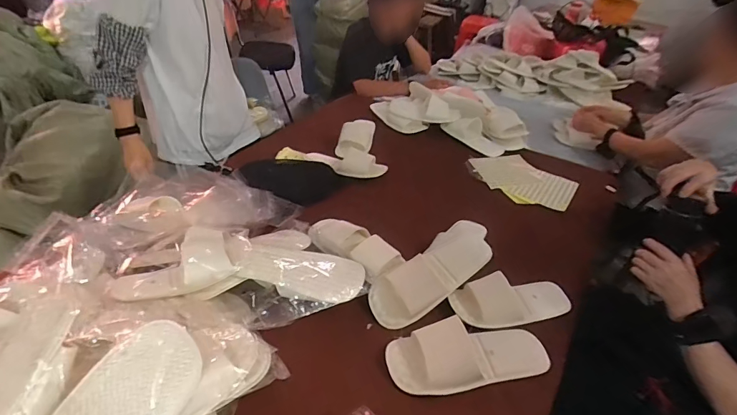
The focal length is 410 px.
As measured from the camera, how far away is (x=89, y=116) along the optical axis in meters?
1.894

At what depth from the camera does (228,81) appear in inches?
50.30

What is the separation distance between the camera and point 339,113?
146.7 centimetres

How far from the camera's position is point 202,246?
73.5 centimetres

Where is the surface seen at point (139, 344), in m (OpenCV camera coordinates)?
(-0.273, 0.163, 0.487)

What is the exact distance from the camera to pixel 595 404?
98.4 centimetres

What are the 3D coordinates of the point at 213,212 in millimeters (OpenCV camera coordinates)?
(-331, 11, 873)

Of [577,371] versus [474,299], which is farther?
[577,371]

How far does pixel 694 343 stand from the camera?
774mm

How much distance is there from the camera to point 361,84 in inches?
74.24

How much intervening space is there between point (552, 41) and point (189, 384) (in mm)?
2537

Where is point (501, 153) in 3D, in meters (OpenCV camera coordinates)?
(0.428, -0.174, 1.315)

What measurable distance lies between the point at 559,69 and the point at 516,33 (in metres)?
0.600

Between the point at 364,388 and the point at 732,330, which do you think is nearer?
the point at 364,388

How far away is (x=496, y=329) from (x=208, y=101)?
1017 millimetres

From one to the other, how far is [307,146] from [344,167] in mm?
200

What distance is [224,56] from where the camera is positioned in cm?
126.8

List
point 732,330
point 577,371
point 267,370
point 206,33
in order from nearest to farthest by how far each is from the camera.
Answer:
point 267,370
point 732,330
point 577,371
point 206,33

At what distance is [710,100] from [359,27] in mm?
1394

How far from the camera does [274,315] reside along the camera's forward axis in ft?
2.204

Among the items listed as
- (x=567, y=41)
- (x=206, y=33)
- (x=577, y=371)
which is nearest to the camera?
(x=577, y=371)

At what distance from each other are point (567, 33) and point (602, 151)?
110.2 centimetres

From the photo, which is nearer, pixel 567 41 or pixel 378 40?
pixel 378 40
